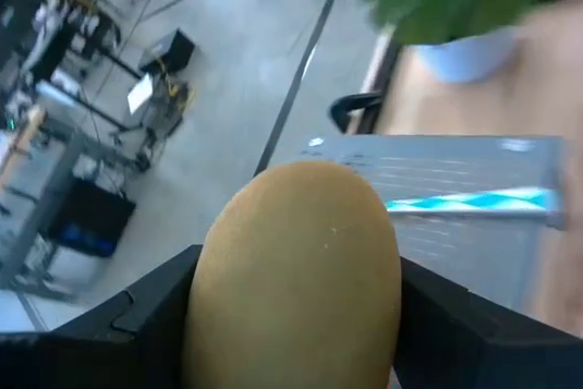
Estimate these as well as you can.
Query: what is distance of the kiwi to the camera
Report lengths in centimeters. Answer in a sentence.
Result: Its depth is about 7 cm.
